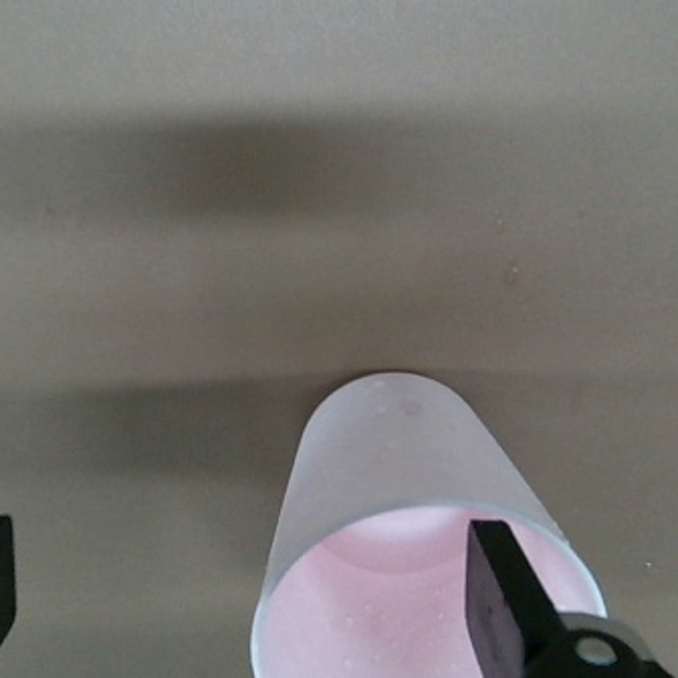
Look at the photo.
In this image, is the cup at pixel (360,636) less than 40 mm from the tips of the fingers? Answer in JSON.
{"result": false}
